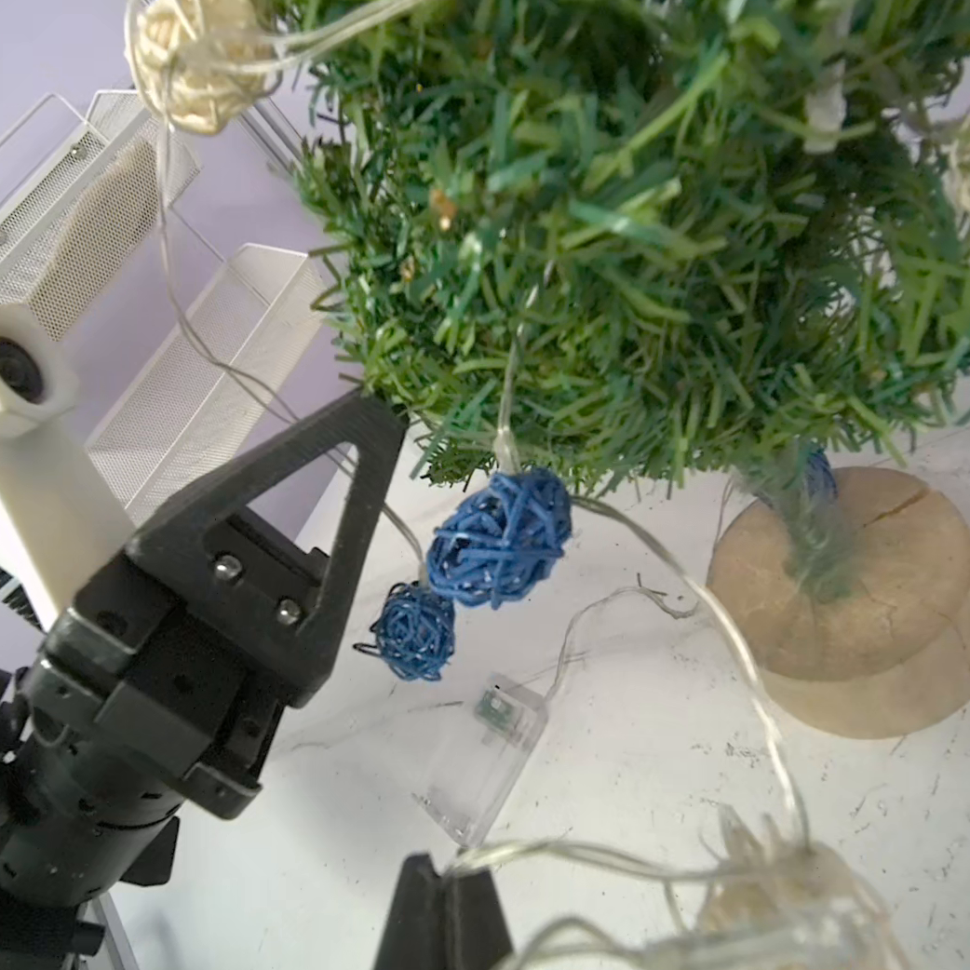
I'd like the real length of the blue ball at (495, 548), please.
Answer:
Around 3.8 cm
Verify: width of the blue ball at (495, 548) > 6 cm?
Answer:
No
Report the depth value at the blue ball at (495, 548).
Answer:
Around 14.5 cm
